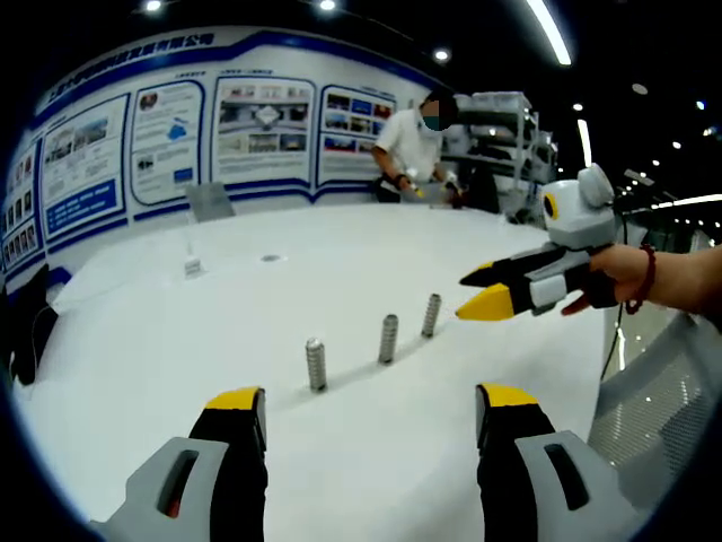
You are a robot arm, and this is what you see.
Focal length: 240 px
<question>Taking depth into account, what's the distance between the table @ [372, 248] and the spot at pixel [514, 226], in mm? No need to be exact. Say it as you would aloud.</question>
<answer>One thousand eighty-three millimetres.</answer>
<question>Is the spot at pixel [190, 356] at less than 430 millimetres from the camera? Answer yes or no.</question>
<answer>Yes.</answer>
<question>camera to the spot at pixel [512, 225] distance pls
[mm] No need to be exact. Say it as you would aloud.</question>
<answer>One thousand two hundred twenty-one millimetres.</answer>
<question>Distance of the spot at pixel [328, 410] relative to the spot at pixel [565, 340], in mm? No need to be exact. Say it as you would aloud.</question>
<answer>Three hundred fifty-nine millimetres.</answer>
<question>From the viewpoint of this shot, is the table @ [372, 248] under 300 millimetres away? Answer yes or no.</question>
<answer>No.</answer>
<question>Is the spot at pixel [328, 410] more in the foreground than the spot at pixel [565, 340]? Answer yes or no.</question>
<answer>Yes.</answer>
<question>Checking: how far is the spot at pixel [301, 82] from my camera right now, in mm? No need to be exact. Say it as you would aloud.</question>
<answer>One thousand six hundred forty-seven millimetres.</answer>
